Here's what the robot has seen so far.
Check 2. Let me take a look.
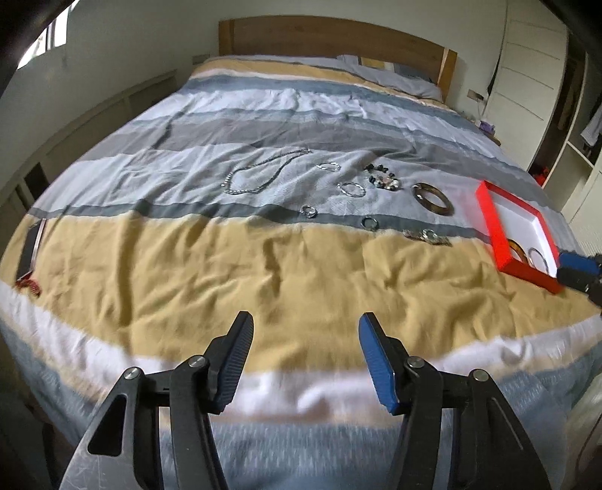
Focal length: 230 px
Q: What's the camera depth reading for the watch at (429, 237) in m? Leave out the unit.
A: 0.283
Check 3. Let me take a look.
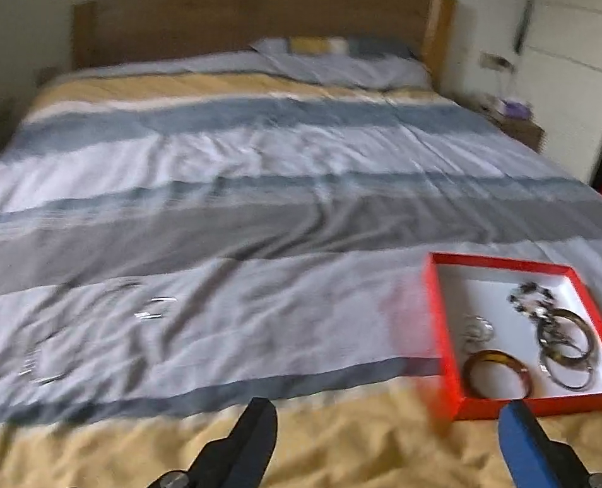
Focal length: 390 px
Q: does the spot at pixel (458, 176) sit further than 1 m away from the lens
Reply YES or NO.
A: NO
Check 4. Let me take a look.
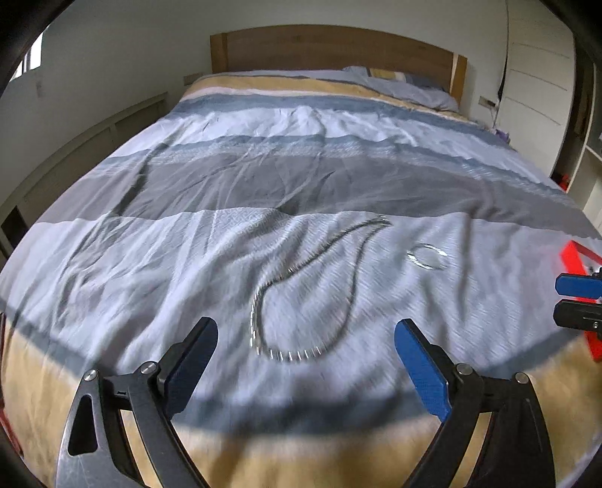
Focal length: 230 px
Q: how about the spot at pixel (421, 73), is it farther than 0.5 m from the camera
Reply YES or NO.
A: YES
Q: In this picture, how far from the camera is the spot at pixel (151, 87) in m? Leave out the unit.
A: 1.050
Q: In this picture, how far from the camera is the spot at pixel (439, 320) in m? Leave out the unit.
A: 0.155
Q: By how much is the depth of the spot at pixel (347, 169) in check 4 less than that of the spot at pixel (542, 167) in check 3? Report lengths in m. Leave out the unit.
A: 0.519
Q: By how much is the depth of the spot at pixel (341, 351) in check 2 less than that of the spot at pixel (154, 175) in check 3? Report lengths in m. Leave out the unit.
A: 0.532
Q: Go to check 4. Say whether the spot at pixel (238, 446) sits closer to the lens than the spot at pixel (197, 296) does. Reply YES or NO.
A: YES
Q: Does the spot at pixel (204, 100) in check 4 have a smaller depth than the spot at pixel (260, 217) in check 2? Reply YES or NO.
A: NO
